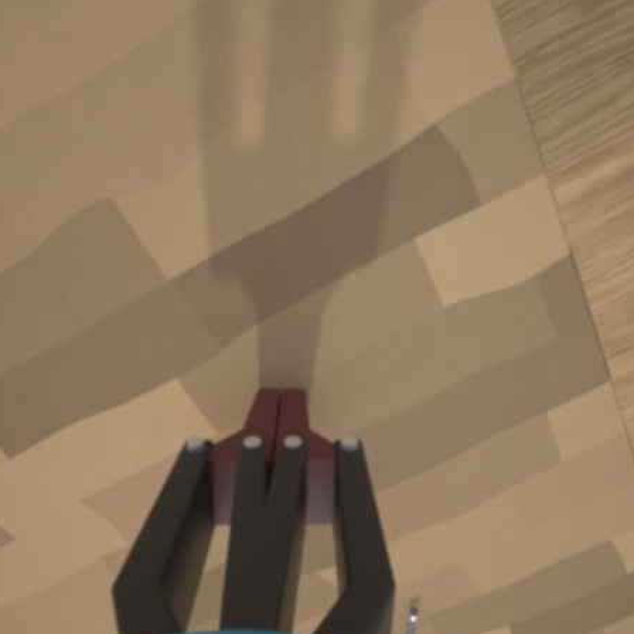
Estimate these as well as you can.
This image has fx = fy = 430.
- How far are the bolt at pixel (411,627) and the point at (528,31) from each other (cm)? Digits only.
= 81.7
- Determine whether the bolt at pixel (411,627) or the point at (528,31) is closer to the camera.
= bolt at pixel (411,627)
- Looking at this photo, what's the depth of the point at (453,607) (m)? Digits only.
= 0.195
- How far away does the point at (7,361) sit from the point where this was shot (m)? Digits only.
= 0.140
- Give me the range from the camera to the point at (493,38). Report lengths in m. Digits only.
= 0.115
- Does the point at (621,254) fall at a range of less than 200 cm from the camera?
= yes
